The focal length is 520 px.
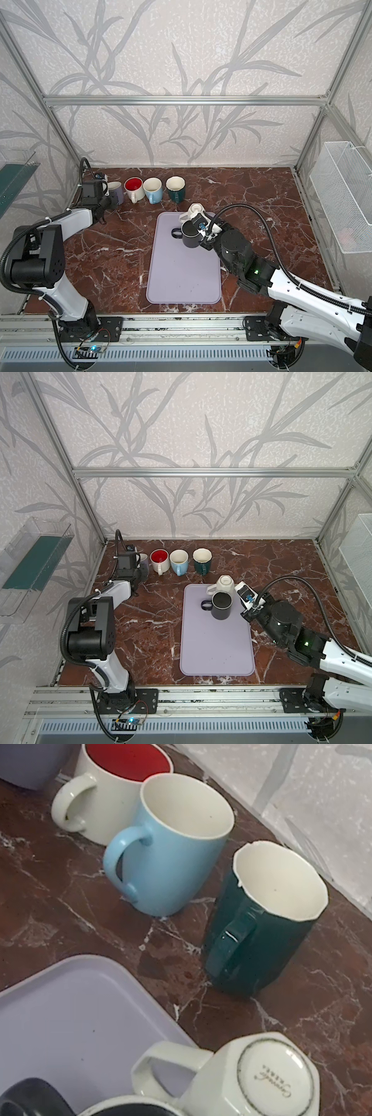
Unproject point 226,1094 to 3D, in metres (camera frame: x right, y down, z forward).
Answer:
(0.025, 0.079, 0.293)

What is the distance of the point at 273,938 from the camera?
0.408m

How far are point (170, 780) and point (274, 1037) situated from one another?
0.255 metres

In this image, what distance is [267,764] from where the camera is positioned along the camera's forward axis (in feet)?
2.248

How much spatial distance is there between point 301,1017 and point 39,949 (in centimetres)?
22.6

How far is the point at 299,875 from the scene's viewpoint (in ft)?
1.444

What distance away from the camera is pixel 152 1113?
11.45 inches

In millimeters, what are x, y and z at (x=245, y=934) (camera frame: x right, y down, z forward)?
(45, 3, 389)

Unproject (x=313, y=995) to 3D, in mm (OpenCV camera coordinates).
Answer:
(125, 59, 510)

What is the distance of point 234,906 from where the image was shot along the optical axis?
16.28 inches

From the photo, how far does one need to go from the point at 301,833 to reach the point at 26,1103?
48.8 centimetres

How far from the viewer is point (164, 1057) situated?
35.6cm

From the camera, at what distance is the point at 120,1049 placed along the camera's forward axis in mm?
420

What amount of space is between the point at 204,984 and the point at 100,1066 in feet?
0.367

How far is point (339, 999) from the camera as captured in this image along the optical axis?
51.6 cm

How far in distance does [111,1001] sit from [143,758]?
23.8 centimetres

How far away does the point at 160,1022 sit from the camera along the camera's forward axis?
0.434 metres

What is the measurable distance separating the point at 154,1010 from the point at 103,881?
0.143 metres
